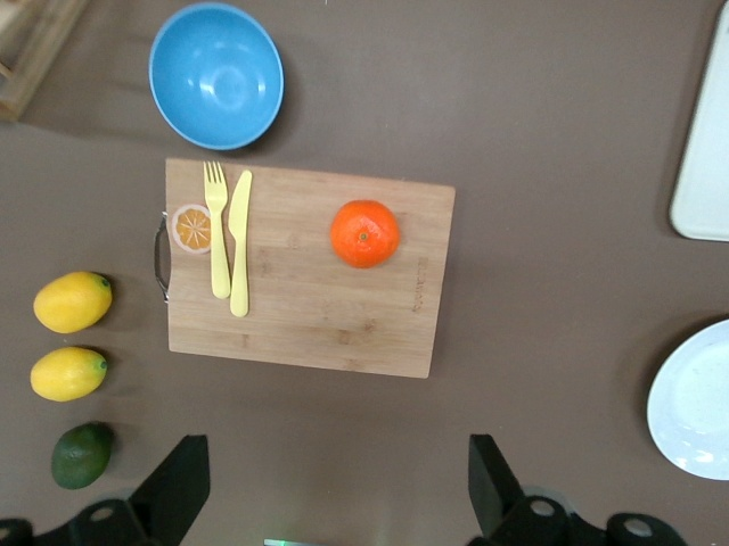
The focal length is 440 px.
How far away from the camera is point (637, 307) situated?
0.543 meters

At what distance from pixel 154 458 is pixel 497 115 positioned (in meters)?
0.631

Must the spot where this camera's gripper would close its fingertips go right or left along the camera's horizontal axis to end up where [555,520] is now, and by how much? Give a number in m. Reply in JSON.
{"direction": "right", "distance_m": 0.053}

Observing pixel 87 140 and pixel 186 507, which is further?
pixel 87 140

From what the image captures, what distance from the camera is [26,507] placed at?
0.635 metres

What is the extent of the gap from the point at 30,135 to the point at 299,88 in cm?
32.0

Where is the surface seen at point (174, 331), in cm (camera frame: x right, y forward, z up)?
(-24.2, 55.0, -6.7)

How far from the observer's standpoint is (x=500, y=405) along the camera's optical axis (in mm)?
578

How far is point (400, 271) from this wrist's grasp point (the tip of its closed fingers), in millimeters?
369

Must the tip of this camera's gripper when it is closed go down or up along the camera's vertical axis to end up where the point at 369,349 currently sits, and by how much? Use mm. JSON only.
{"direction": "down", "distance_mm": 27}

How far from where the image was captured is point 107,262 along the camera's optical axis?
1.781 ft

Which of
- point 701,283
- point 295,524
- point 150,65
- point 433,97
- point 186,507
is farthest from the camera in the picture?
point 295,524

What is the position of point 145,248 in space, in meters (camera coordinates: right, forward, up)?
(-0.273, 0.537, 0.036)

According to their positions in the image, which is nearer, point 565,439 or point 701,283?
point 701,283

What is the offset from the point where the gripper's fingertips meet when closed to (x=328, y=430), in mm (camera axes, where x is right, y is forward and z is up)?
(-43, 428, -143)

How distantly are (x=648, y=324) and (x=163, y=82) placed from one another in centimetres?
62.6

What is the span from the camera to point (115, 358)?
57.4cm

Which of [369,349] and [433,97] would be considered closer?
[433,97]

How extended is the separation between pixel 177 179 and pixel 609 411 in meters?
0.614

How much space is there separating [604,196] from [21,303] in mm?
731

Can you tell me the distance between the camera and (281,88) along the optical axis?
44.2 centimetres

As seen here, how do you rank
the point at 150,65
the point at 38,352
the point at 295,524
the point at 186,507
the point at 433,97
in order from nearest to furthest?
the point at 186,507
the point at 150,65
the point at 433,97
the point at 38,352
the point at 295,524

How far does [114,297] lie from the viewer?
553mm

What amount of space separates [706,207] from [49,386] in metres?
0.803

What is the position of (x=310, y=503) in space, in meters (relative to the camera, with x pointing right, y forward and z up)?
(-0.082, 0.621, -0.320)

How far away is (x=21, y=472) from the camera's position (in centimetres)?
62.1

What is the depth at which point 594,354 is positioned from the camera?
55.9 centimetres
